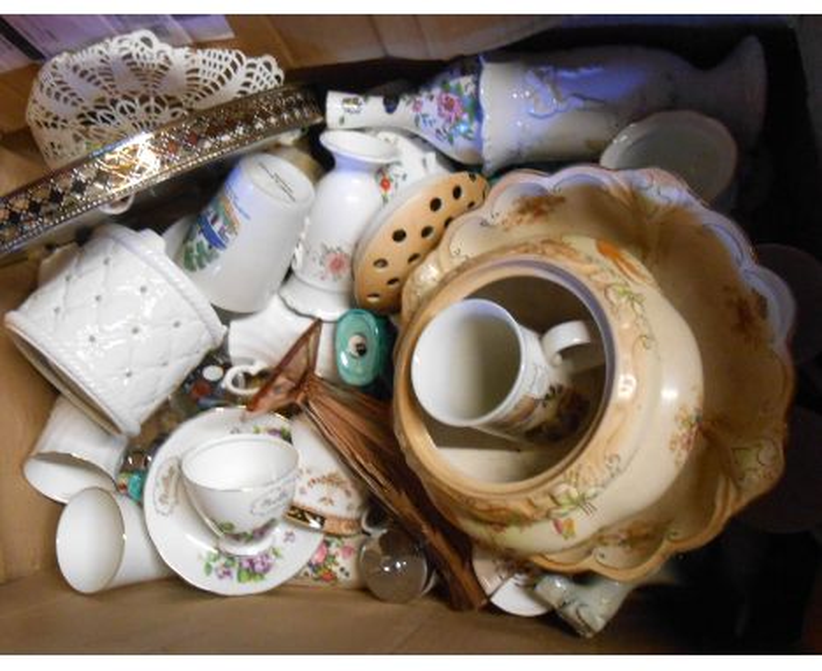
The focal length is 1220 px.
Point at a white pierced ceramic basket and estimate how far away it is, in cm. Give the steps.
Location: (134, 90)
Endpoints: (27, 115), (274, 60)
Size in the image = √((274 - 27)² + (115 - 60)²) = 253 px
Actual size ≈ 17.1 cm
Distance = focal length × actual size / size in the image = 1220 × 17.1 / 253 = 82.5 cm
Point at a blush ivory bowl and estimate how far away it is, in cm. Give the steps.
Location: (615, 429)
Endpoints: (499, 548), (629, 257)
Size in the image = √((629 - 499)² + (548 - 257)²) = 319 px
Actual size ≈ 19.9 cm
Distance = focal length × actual size / size in the image = 1220 × 19.9 / 319 = 76.1 cm
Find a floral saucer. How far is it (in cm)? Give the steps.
Location: (194, 531)
Endpoints: (178, 429), (252, 592)
Size in the image = √((252 - 178)² + (592 - 429)²) = 179 px
Actual size ≈ 13.8 cm
Distance = focal length × actual size / size in the image = 1220 × 13.8 / 179 = 94.1 cm
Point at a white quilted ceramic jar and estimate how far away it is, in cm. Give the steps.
Location: (116, 327)
Endpoints: (48, 378), (185, 276)
Size in the image = √((185 - 48)² + (378 - 276)²) = 171 px
Actual size ≈ 11.9 cm
Distance = focal length × actual size / size in the image = 1220 × 11.9 / 171 = 84.9 cm
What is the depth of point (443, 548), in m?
0.890
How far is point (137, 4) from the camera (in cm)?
75.8
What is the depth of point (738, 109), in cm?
85.5
